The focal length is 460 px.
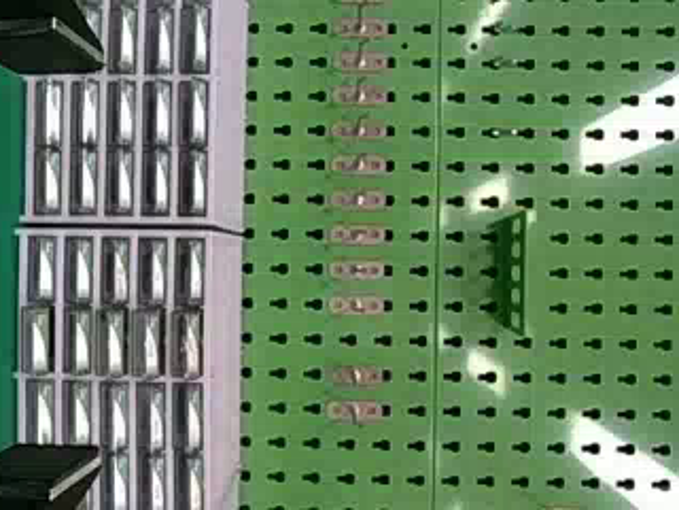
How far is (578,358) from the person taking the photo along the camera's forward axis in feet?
2.120

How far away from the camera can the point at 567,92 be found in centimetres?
65.4

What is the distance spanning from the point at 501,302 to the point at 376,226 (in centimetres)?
20.5

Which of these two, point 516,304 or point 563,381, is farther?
point 563,381

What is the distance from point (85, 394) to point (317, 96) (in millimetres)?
490

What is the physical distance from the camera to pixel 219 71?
52.3 cm

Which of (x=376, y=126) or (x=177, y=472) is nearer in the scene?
(x=177, y=472)

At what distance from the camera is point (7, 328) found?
49.4cm

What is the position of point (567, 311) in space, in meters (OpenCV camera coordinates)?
(0.322, 0.080, 0.648)

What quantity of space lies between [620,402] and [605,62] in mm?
484

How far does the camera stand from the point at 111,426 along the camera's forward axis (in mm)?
497

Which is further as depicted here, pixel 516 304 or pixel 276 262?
pixel 276 262

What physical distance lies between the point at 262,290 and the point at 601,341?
0.487m

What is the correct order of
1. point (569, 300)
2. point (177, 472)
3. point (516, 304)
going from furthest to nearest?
point (569, 300)
point (516, 304)
point (177, 472)

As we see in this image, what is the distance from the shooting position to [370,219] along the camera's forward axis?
65.5cm

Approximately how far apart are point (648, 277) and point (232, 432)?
616 millimetres

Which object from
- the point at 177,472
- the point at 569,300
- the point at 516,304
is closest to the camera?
the point at 177,472

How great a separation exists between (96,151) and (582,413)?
0.717 m

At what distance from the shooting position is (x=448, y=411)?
0.663 m

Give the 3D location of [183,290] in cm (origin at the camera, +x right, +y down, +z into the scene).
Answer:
(-17.2, 3.9, 50.3)

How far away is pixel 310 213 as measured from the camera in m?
0.657

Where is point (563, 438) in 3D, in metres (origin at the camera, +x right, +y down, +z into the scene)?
(0.316, 0.260, 0.644)

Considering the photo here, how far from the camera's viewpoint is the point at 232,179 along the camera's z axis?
59.2cm
